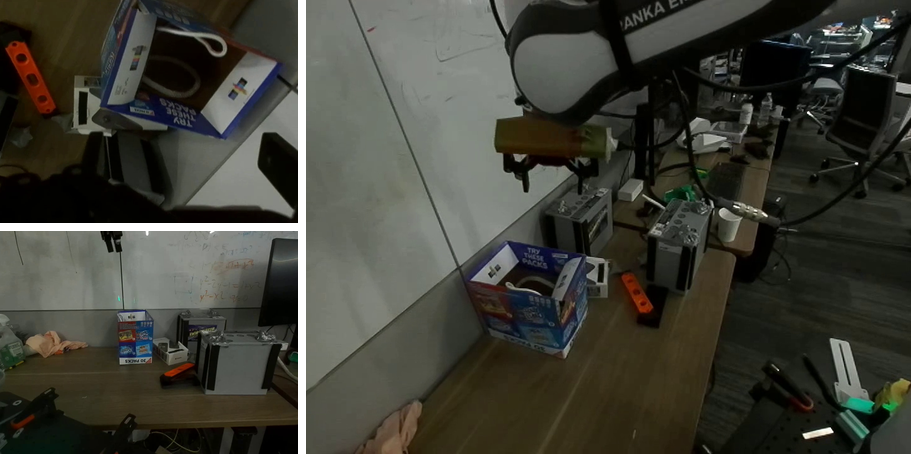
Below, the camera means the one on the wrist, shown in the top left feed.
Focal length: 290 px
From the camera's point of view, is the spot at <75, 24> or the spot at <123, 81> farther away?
spot at <75, 24>
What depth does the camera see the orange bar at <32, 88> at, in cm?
64.4
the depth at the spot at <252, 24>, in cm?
63.4
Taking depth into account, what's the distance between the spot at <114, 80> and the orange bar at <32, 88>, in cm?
29.1
